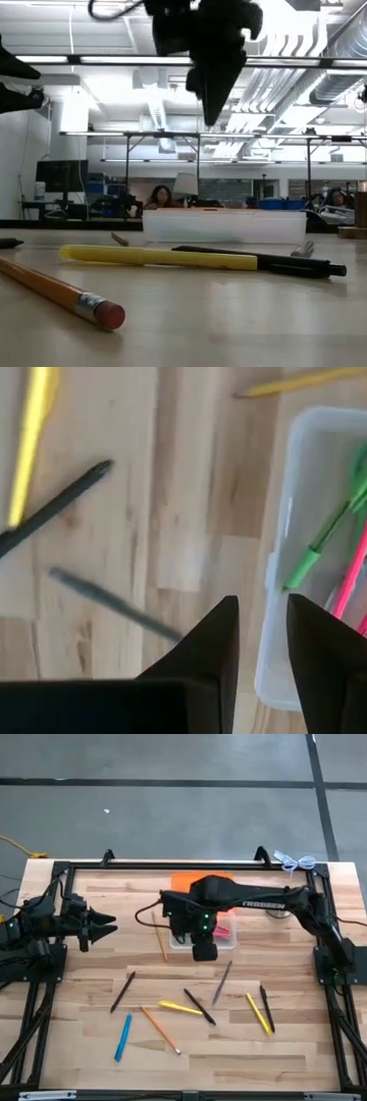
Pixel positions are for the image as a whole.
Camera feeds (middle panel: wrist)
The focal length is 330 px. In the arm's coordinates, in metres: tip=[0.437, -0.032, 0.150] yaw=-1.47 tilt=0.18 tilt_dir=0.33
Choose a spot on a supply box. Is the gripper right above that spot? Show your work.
Supply box: at (298, 479)
Spot straight below the gripper: (251, 540)
Gap right in the picture: about 0.034 m
Gap up in the picture: about 0.046 m
Picture right, in the arm's axes = (cos(yaw), sin(yaw)) = (cos(-1.47), sin(-1.47)) = (0.101, -0.995)
Picture up, in the arm's axes = (-sin(yaw), cos(yaw)) = (0.995, 0.101)
Move = gap right * picture right + gap up * picture up = 0.034 * (0.101, -0.995) + 0.046 * (0.995, 0.101) = (0.049, -0.029) m
New position = tip + move = (0.437, -0.032) + (0.049, -0.029) = (0.486, -0.061) m
Distance to move = sqrt(0.049^2 + (-0.029)^2) = 0.057 m
Lined up (within 0.02 m)? 0.057 >= 0.02, so no
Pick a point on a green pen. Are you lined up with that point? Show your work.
Green pen: at (323, 542)
Spot straight below the gripper: (251, 540)
Gap right in the picture: about 0.053 m
Gap up in the picture: about 0.000 m
Picture right, in the arm's axes = (cos(yaw), sin(yaw)) = (cos(-1.47), sin(-1.47)) = (0.101, -0.995)
Picture up, in the arm's axes = (-sin(yaw), cos(yaw)) = (0.995, 0.101)
Move = gap right * picture right + gap up * picture up = 0.053 * (0.101, -0.995) + 0.000 * (0.995, 0.101) = (0.005, -0.053) m
New position = tip + move = (0.437, -0.032) + (0.005, -0.053) = (0.442, -0.085) m
Distance to move = sqrt(0.005^2 + (-0.053)^2) = 0.053 m
Lined up (within 0.02 m)? 0.053 >= 0.02, so no
